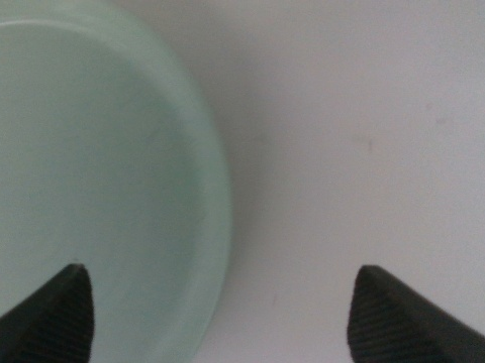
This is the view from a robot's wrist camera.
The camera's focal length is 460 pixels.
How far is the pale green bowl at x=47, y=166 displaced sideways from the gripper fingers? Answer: left 70 mm
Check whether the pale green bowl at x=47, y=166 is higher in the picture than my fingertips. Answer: yes
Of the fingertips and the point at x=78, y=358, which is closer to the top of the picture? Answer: the fingertips
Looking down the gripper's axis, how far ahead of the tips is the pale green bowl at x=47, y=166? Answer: 88 mm
